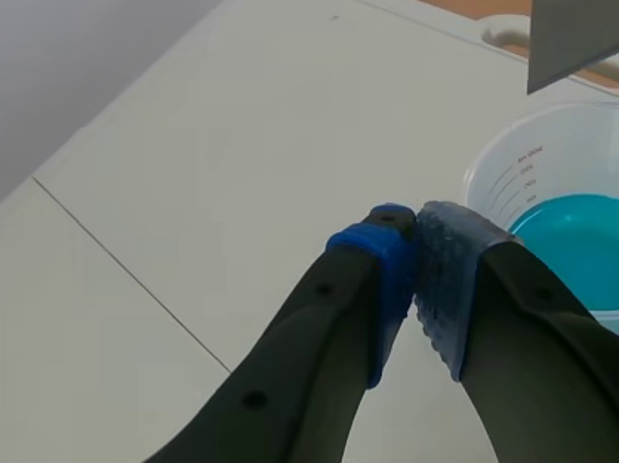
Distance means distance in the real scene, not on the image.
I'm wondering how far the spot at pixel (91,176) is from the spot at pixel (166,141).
0.06 m
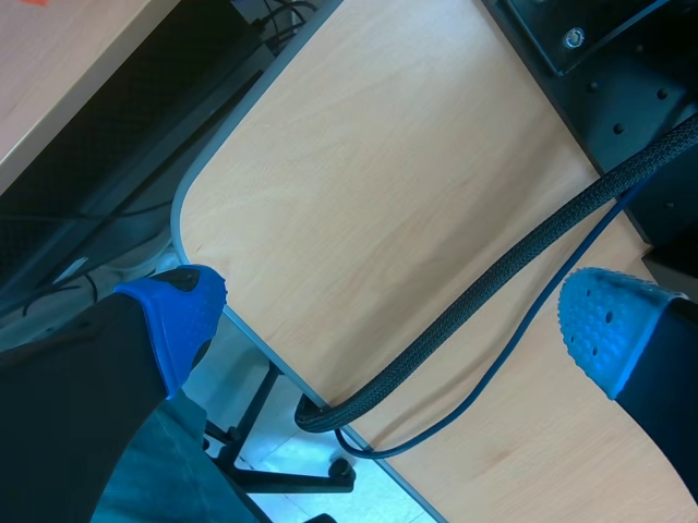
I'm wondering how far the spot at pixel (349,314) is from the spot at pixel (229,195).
0.11 m
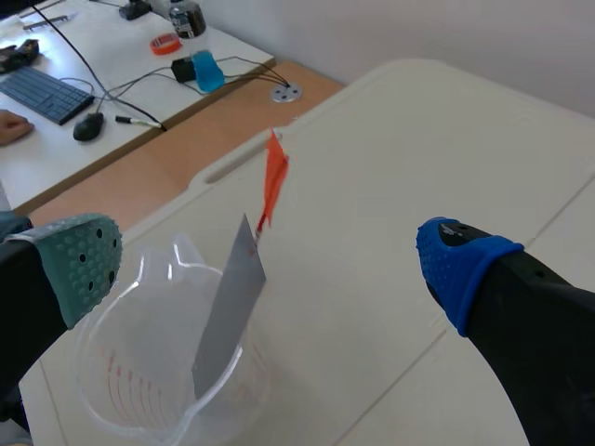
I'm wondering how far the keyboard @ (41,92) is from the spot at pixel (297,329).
1.10 m
